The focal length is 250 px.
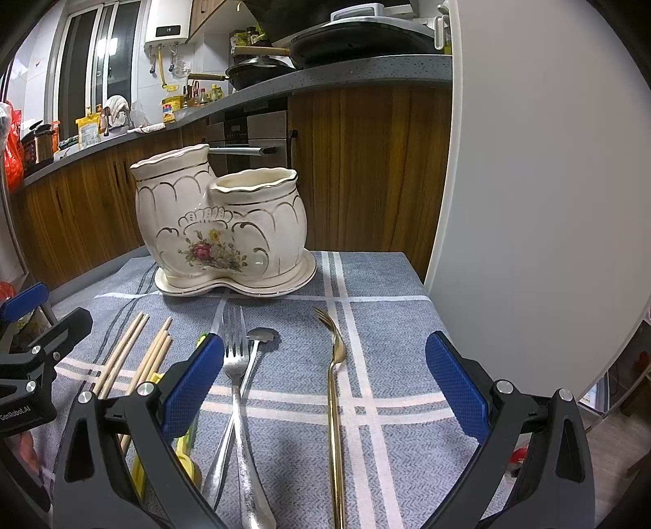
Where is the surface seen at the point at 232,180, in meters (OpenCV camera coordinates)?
(-0.090, -0.086, 0.225)

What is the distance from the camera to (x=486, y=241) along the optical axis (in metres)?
0.21

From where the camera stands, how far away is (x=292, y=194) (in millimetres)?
209

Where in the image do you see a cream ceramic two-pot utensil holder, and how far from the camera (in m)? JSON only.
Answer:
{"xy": [219, 227], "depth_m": 0.197}

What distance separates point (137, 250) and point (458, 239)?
1.62m

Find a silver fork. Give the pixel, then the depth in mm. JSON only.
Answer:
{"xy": [236, 366], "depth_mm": 180}

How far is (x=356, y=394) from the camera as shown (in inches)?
6.35

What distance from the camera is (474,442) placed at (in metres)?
0.12

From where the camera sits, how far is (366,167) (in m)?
0.44

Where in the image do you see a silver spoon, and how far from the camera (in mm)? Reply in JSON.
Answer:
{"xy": [260, 337], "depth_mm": 198}

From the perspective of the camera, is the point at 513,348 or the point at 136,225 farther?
the point at 136,225

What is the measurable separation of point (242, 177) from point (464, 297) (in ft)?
0.91

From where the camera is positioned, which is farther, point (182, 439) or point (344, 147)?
point (344, 147)

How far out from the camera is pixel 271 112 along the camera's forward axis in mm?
558

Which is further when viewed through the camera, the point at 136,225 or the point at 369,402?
the point at 136,225

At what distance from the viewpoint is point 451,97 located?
0.875 ft

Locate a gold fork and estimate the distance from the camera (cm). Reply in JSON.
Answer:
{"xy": [332, 396], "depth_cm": 15.8}

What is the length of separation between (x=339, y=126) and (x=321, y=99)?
3.16 inches

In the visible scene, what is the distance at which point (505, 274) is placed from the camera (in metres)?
0.20

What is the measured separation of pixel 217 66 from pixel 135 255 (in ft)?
4.70

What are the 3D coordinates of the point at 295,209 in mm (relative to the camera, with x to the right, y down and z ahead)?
(-25, -50, 213)
